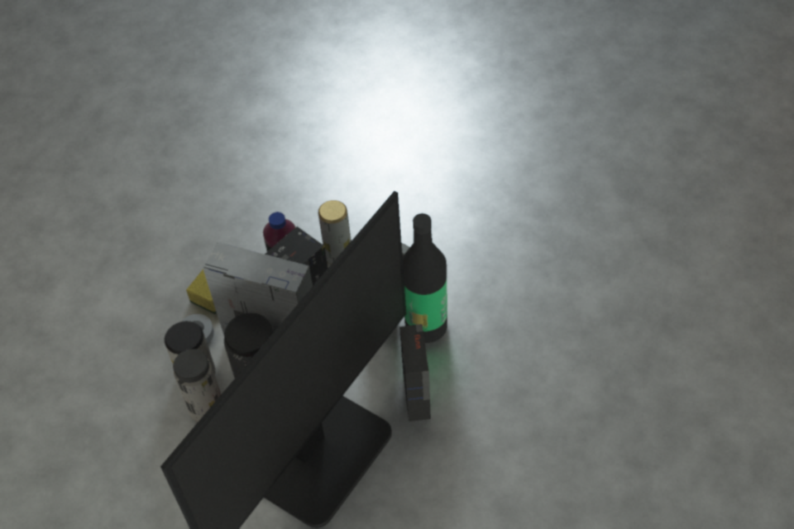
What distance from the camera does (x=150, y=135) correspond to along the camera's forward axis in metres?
2.323

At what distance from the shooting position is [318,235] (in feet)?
7.067

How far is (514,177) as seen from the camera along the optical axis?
2217 millimetres

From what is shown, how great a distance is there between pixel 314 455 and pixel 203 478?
365mm

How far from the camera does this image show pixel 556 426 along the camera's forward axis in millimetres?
1898

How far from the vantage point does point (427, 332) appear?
6.482ft

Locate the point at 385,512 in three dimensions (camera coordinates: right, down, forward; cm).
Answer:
(-1.9, 39.7, 182.0)

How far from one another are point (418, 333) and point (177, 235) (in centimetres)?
59.0

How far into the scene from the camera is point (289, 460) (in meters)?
1.776

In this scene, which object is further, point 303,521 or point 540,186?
point 540,186

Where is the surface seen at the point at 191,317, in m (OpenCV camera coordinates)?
(-0.366, 0.095, 2.033)

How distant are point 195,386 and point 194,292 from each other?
0.264m

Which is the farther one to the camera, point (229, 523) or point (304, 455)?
point (304, 455)

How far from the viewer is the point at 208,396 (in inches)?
73.31

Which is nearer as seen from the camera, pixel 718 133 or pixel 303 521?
pixel 303 521

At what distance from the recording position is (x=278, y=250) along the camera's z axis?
195.1 cm

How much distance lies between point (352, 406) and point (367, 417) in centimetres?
3.4
